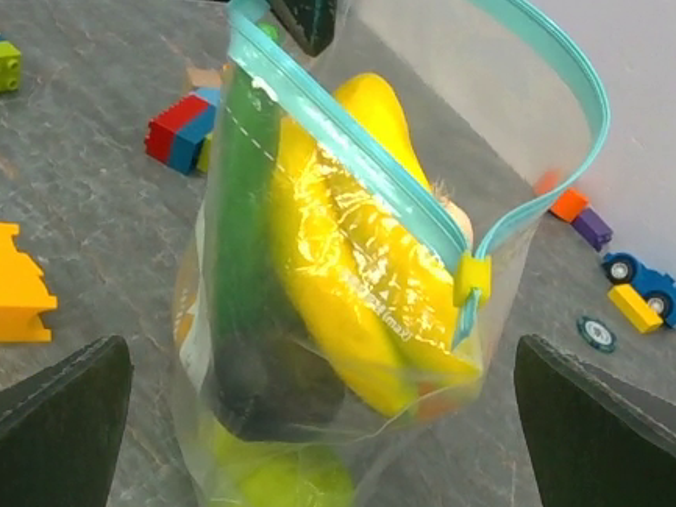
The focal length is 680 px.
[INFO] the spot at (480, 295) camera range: 18.8 centimetres
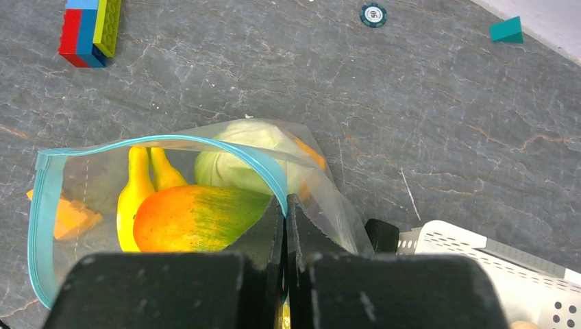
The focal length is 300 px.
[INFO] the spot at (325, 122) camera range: 39.1 centimetres
